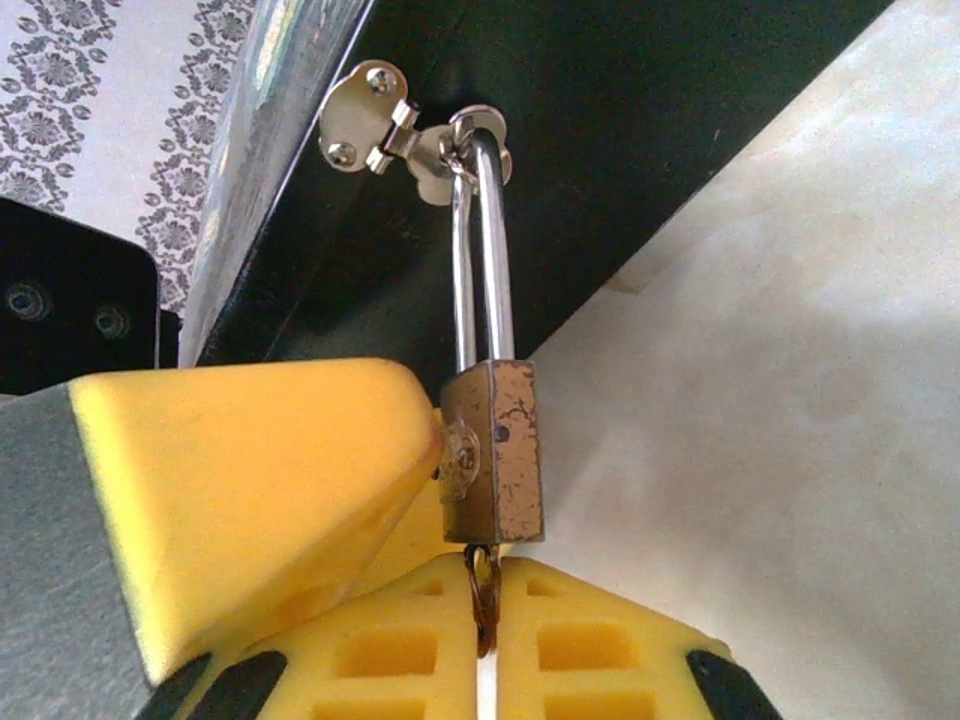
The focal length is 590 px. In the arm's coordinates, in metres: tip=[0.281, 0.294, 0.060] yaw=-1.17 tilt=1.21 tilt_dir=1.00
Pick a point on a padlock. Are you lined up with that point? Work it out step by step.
Padlock: pixel (503, 450)
Spot straight below the gripper: (484, 589)
Gap right in the image: about 0.016 m
Gap up in the image: about 0.017 m
Image right, in the arm's axes = (cos(yaw), sin(yaw)) = (cos(-1.17), sin(-1.17)) = (0.390, -0.921)
Image up, in the arm's axes = (-sin(yaw), cos(yaw)) = (0.921, 0.390)
Move = gap right * image right + gap up * image up = 0.016 * (0.390, -0.921) + 0.017 * (0.921, 0.390) = (0.022, -0.008) m
New position = tip + move = (0.281, 0.294) + (0.022, -0.008) = (0.303, 0.286) m
Distance to move = sqrt(0.022^2 + (-0.008)^2) = 0.023 m
Lined up (within 0.02 m)? 0.023 >= 0.02, so no
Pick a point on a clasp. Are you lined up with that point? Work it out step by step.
Clasp: pixel (368, 128)
Spot straight below the gripper: (484, 589)
Gap right in the image: about 0.005 m, ignoring height (the point only appears left of the landing spot because of the viewpoint)
Gap up in the image: about 0.077 m
Image right, in the arm's axes = (cos(yaw), sin(yaw)) = (cos(-1.17), sin(-1.17)) = (0.390, -0.921)
Image up, in the arm's axes = (-sin(yaw), cos(yaw)) = (0.921, 0.390)
Move = gap right * image right + gap up * image up = 0.005 * (0.390, -0.921) + 0.077 * (0.921, 0.390) = (0.073, 0.025) m
New position = tip + move = (0.281, 0.294) + (0.073, 0.025) = (0.354, 0.319) m
Distance to move = sqrt(0.073^2 + 0.025^2) = 0.077 m
Lined up (within 0.02 m)? 0.077 >= 0.02, so no
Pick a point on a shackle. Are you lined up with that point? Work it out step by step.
Shackle: pixel (489, 255)
Spot straight below the gripper: (484, 589)
Gap right in the image: about 0.018 m
Gap up in the image: about 0.049 m
Image right, in the arm's axes = (cos(yaw), sin(yaw)) = (cos(-1.17), sin(-1.17)) = (0.390, -0.921)
Image up, in the arm's axes = (-sin(yaw), cos(yaw)) = (0.921, 0.390)
Move = gap right * image right + gap up * image up = 0.018 * (0.390, -0.921) + 0.049 * (0.921, 0.390) = (0.052, 0.003) m
New position = tip + move = (0.281, 0.294) + (0.052, 0.003) = (0.333, 0.297) m
Distance to move = sqrt(0.052^2 + 0.003^2) = 0.052 m
Lined up (within 0.02 m)? 0.052 >= 0.02, so no
